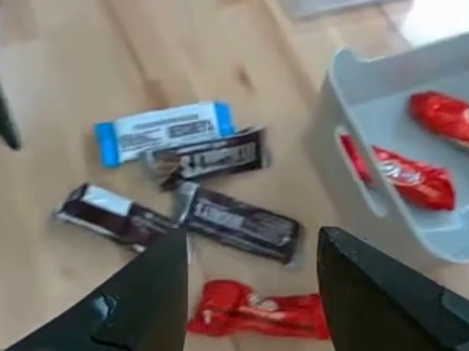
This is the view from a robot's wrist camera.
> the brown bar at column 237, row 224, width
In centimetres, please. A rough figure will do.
That'd be about 3cm.
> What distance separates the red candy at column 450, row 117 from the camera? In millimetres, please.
That's 339mm.
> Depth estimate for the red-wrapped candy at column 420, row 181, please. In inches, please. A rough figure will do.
13in.
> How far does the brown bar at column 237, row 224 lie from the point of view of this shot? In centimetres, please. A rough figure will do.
31cm.
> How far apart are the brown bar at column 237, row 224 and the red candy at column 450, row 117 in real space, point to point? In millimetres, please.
Close to 171mm.
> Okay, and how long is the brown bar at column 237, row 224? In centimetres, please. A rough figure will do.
Maybe 8cm.
